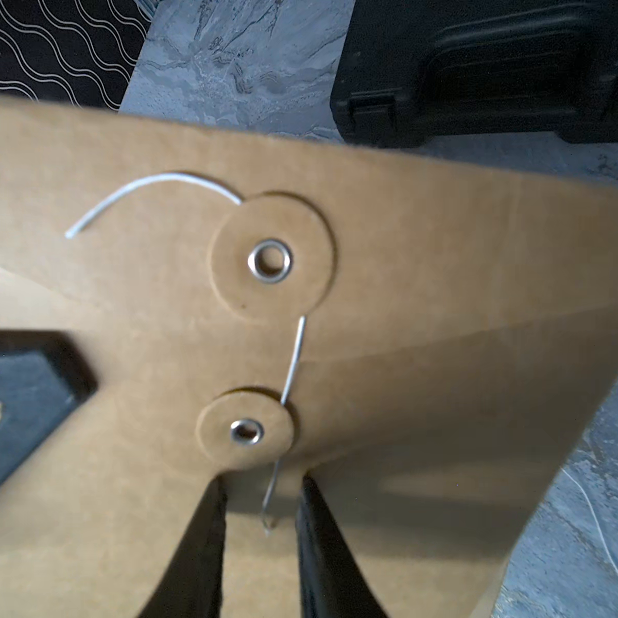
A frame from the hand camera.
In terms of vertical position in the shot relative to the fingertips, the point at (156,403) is further up.
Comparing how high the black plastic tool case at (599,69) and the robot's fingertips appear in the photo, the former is higher.
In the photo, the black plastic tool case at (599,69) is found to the right of the gripper.
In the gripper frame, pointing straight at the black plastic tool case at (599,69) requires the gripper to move up.
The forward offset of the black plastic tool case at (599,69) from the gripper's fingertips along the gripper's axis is 17.1 cm.
